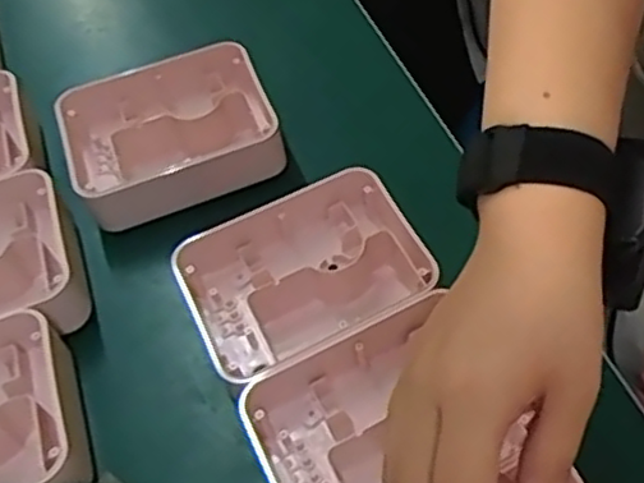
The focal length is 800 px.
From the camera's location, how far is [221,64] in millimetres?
554

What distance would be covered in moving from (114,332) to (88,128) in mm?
149

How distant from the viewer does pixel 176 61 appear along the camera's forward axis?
0.547 meters

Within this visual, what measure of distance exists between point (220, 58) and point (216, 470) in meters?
0.272

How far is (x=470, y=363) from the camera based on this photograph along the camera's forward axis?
259 mm

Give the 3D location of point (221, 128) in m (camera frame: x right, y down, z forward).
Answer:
(-0.065, -0.075, 0.535)

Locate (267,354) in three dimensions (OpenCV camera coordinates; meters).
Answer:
(-0.029, 0.063, 0.460)

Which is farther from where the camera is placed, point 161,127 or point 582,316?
point 161,127

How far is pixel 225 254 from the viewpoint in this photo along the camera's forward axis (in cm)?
48.0

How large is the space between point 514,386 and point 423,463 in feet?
0.131

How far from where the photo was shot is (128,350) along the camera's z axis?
1.562 feet

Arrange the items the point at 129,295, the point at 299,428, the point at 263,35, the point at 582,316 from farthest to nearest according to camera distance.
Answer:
the point at 263,35
the point at 129,295
the point at 299,428
the point at 582,316

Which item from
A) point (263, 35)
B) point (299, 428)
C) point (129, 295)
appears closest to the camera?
point (299, 428)

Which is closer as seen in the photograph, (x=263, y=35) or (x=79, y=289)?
(x=79, y=289)

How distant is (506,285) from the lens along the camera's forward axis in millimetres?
275

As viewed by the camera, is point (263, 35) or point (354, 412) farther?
point (263, 35)

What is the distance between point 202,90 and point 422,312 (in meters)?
0.238

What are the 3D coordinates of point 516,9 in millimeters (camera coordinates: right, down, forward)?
(79, -94, 312)

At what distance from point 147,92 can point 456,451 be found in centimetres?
37.7

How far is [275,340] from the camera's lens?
1.524 ft

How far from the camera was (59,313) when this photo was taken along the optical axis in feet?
1.510

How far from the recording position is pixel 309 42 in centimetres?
70.8
